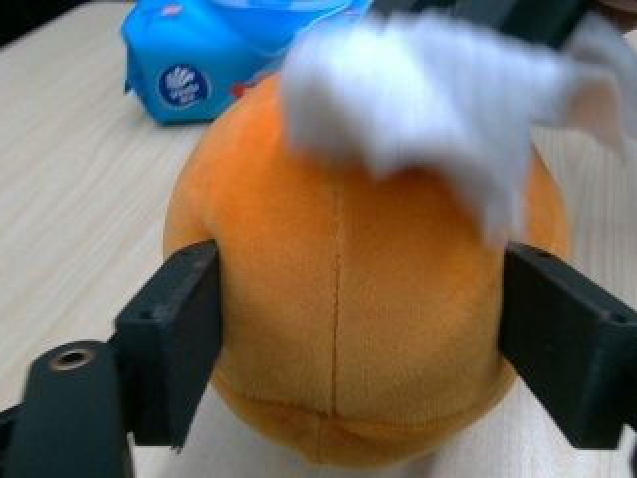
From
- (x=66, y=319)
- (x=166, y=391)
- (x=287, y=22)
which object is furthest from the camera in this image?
(x=287, y=22)

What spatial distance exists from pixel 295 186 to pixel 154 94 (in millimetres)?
245

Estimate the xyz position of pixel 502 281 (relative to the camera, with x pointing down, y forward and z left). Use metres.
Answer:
(0.009, 0.089, -0.038)

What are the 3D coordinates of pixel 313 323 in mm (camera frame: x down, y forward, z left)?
(16, 82, 1)

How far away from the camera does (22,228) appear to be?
25.4 centimetres

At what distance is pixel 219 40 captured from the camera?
26.5cm

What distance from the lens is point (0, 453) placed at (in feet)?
0.195

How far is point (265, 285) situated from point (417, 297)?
0.029 m

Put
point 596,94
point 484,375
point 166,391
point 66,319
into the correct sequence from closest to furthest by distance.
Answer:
1. point 166,391
2. point 484,375
3. point 596,94
4. point 66,319

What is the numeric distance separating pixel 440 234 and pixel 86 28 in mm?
516

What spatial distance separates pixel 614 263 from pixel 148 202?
0.812 ft

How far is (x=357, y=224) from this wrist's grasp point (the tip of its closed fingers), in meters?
0.035

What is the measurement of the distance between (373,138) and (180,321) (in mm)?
47

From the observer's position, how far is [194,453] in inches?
6.28

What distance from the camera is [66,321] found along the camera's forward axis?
205 millimetres

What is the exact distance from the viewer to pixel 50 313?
0.687ft

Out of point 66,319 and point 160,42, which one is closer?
point 66,319

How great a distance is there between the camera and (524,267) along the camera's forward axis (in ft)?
0.274

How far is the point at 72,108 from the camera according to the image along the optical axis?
1.132ft

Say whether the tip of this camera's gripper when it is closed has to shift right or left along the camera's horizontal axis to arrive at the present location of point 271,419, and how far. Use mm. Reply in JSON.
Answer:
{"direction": "left", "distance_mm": 20}

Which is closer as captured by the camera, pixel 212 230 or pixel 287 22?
pixel 212 230

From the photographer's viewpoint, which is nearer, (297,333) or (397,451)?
(297,333)

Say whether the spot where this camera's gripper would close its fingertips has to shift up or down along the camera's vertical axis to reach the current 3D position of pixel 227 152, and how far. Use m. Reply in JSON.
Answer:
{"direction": "up", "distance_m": 0.025}

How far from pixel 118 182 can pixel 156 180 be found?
0.025 meters

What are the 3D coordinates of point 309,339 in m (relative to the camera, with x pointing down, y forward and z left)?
(0.019, 0.083, 0.002)

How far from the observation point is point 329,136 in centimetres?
8.4

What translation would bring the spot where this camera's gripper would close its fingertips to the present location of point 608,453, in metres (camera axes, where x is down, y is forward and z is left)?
(0.064, 0.029, -0.087)
